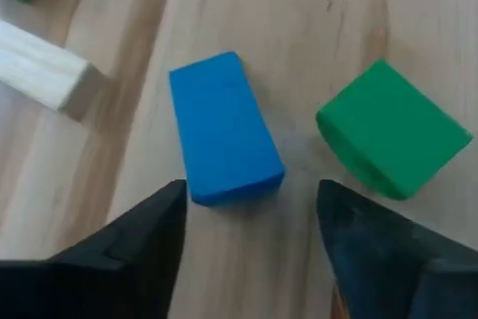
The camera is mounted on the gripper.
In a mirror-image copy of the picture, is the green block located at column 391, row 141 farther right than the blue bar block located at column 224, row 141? No
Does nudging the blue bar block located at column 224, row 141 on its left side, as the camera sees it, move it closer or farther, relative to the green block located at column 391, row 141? Closer
